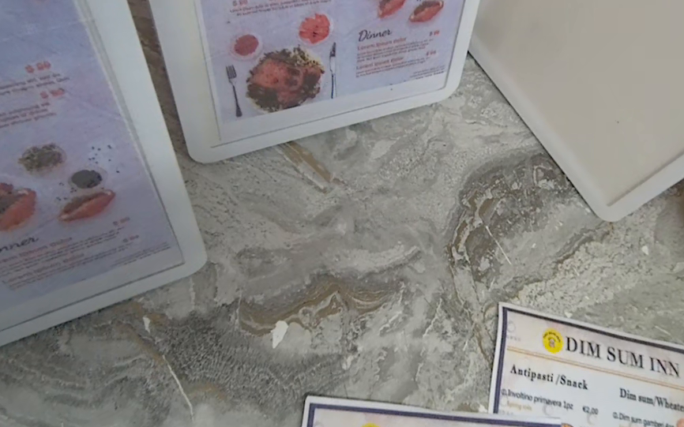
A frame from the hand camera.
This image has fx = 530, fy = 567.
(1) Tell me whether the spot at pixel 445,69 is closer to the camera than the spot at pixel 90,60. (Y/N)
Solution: N
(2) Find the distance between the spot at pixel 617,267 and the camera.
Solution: 12.4 inches
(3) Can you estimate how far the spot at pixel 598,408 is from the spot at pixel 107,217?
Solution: 10.4 inches
